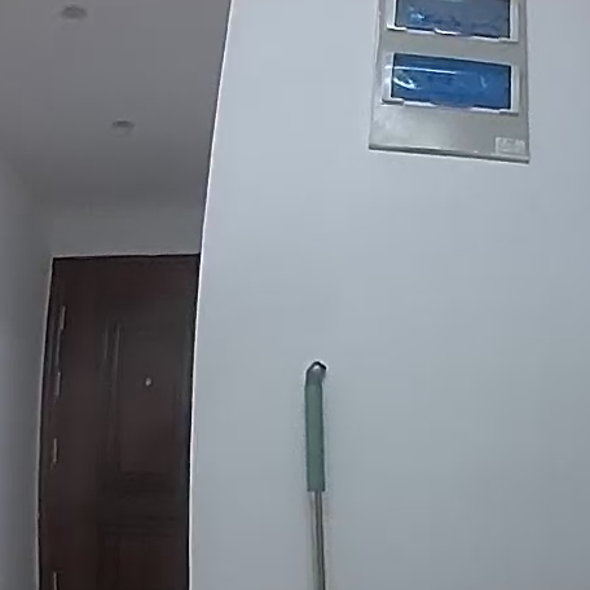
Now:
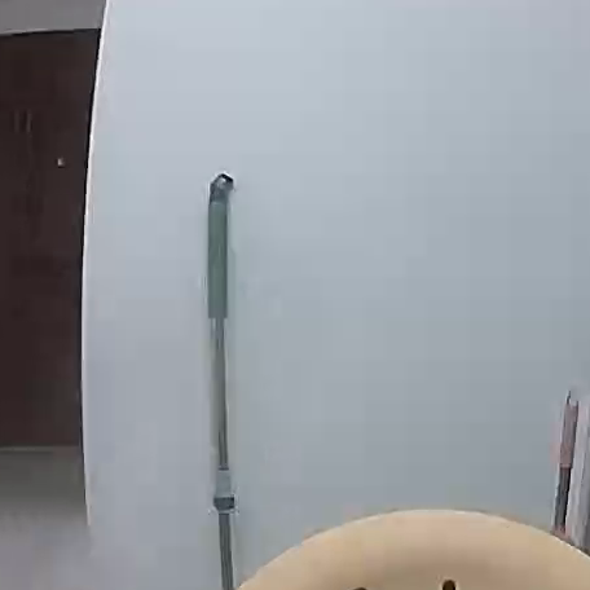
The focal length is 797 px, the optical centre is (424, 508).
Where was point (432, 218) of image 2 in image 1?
[507, 398]
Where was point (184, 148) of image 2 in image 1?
[279, 341]
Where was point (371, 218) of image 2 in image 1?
[452, 400]
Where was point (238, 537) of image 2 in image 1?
out of view
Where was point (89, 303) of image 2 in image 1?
[196, 478]
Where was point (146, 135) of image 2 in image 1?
[247, 325]
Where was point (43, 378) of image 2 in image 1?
out of view
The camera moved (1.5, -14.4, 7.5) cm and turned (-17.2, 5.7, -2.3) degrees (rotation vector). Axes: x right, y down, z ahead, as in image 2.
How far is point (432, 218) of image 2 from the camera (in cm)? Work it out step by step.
Match in image 1: (507, 398)
Lens distortion: too large to triangulate
Estimated depth: about 132.4 cm
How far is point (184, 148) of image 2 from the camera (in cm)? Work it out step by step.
Match in image 1: (279, 341)
Lens distortion: too large to triangulate
Estimated depth: about 119.1 cm
